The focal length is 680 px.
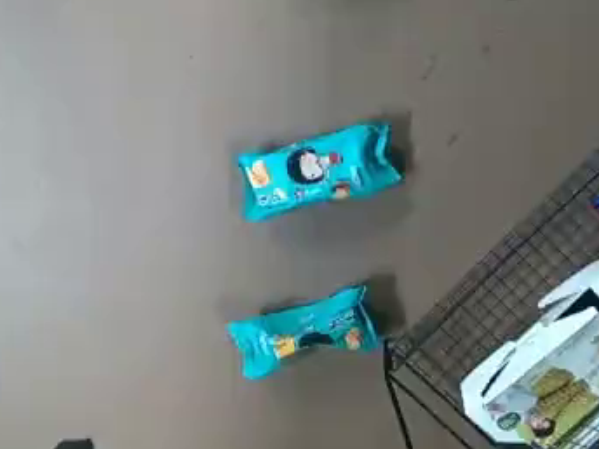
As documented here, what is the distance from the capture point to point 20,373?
2.088ft

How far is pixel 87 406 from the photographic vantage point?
2.082ft

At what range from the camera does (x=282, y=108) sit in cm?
55.0

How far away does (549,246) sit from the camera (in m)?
0.542

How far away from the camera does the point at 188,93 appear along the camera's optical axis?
55.8cm

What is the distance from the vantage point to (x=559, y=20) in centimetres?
50.5

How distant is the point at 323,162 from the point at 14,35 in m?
0.280

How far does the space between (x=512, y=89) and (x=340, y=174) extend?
0.500ft

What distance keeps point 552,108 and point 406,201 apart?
0.137 meters

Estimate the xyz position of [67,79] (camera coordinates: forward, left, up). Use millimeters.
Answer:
(570, 193, 121)

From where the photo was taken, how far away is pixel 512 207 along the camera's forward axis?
21.30 inches

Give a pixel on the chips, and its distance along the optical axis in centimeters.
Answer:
(317, 171), 52.3 centimeters

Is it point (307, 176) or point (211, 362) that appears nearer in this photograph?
point (307, 176)

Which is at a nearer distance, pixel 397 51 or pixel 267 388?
pixel 397 51

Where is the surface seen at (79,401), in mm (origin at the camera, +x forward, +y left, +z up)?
(634, 202, -163)

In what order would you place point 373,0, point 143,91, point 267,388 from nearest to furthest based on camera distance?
point 373,0 → point 143,91 → point 267,388

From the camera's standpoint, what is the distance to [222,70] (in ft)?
1.804

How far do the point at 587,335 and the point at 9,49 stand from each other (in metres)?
0.515
